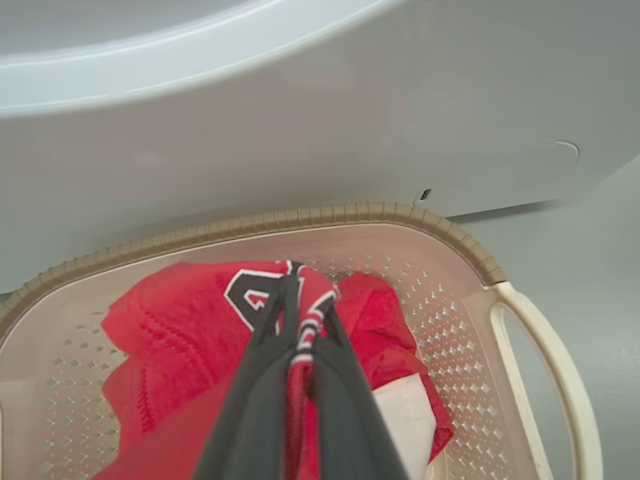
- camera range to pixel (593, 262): 0.38m.
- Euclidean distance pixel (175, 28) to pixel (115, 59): 0.03m.
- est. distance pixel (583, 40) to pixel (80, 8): 0.20m.
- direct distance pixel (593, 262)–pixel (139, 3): 0.43m.
